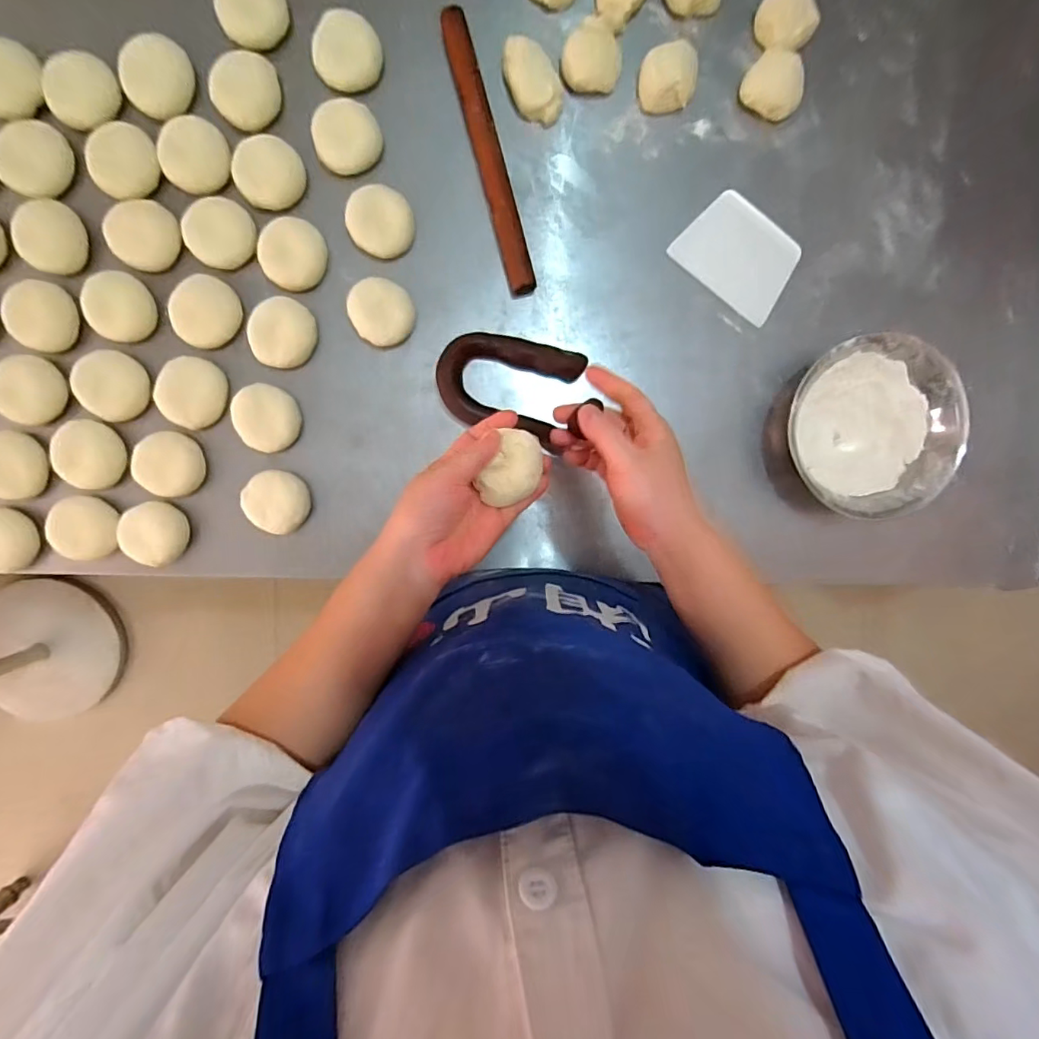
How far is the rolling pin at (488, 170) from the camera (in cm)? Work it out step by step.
Edge pixels: (448, 5), (525, 296)
Physical size: about 30.9 cm
Apparent size = sqrt((525 - 448)^2 + (296 - 5)^2) = 301 px
Focal length: about 520 px
Depth = focal length * physical size / apparent size = 520 * 30.9 / 301 = 53.4 cm
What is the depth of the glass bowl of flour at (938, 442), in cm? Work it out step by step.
Edge pixels: (878, 333), (878, 518)
Physical size: about 19.9 cm
Apparent size = 518 - 333 = 185 px
Depth = focal length * physical size / apparent size = 520 * 19.9 / 185 = 55.9 cm
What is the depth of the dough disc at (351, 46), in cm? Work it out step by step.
Edge pixels: (347, 9), (347, 95)
Physical size: about 8.7 cm
Apparent size = 95 - 9 = 86 px
Depth = focal length * physical size / apparent size = 520 * 8.7 / 86 = 52.6 cm
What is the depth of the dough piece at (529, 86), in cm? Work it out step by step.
Edge pixels: (514, 35), (548, 126)
Physical size: about 9.9 cm
Apparent size = sqrt((548 - 514)^2 + (126 - 35)^2) = 97 px
Depth = focal length * physical size / apparent size = 520 * 9.9 / 97 = 53.1 cm
